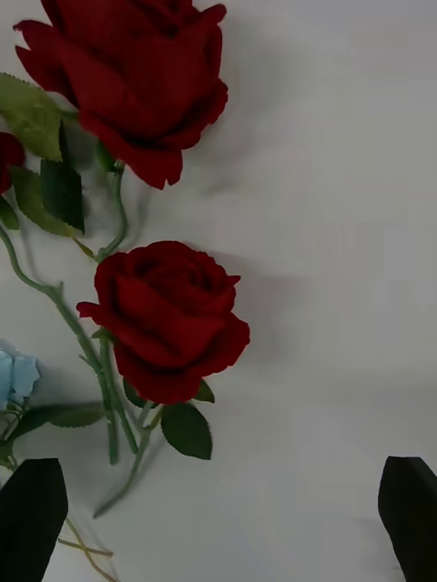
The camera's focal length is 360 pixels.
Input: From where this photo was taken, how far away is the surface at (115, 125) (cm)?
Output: 15.4cm, roughly.
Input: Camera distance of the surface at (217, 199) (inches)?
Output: Looks like 8.2in.
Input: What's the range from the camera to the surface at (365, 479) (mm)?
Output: About 247mm from the camera.
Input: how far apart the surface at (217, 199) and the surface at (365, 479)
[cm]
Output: About 21.5cm, straight-line.
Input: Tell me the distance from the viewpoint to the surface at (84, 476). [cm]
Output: The depth is 33.5cm.
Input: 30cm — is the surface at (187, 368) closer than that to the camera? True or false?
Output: True.
